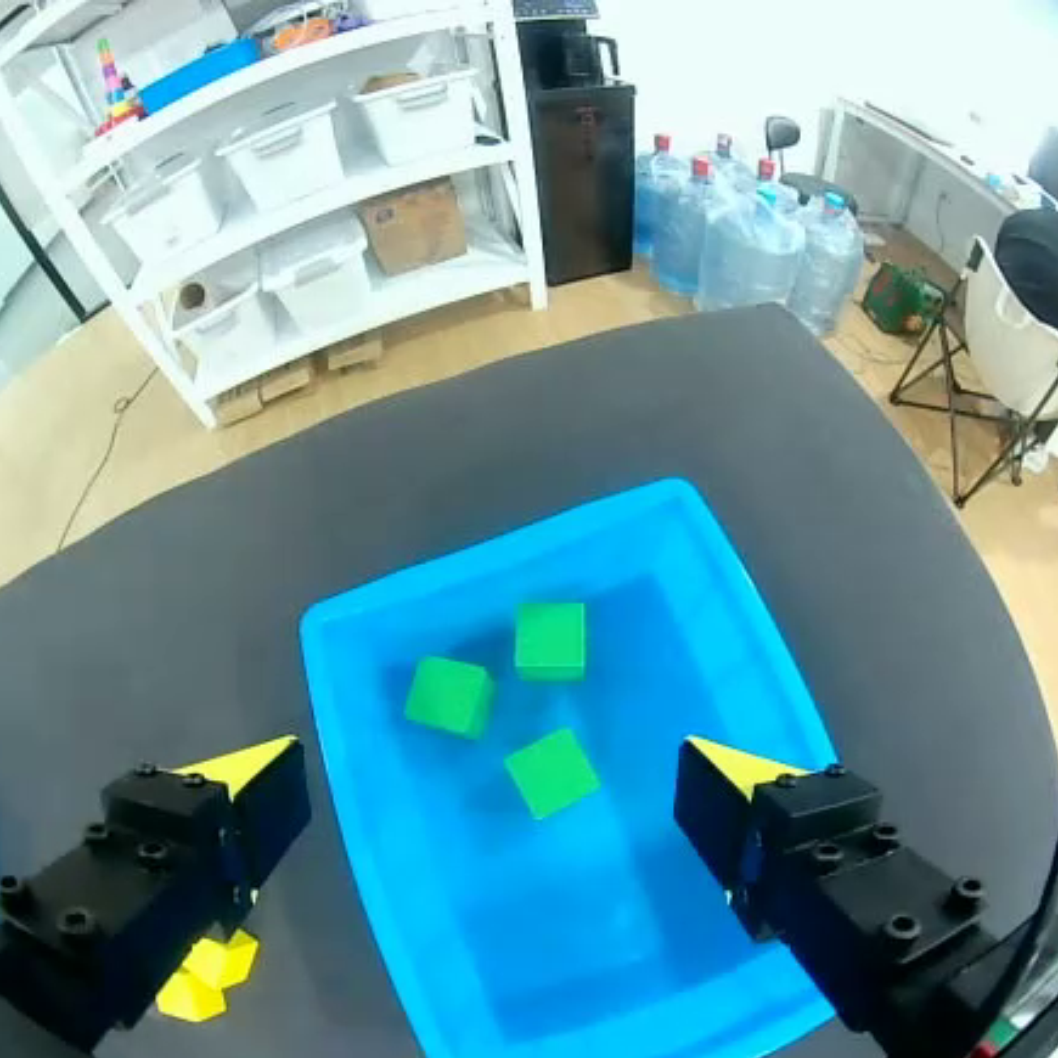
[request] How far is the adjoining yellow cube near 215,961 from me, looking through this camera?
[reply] 16.4 cm
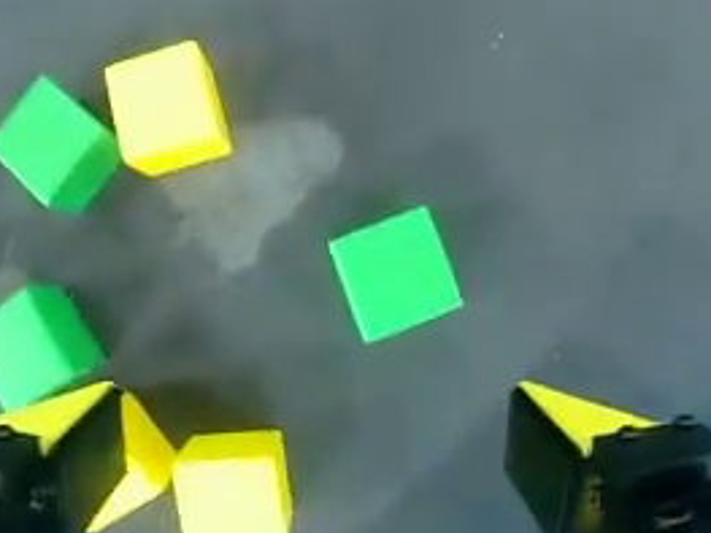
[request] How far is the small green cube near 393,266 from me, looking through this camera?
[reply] 15.0 cm
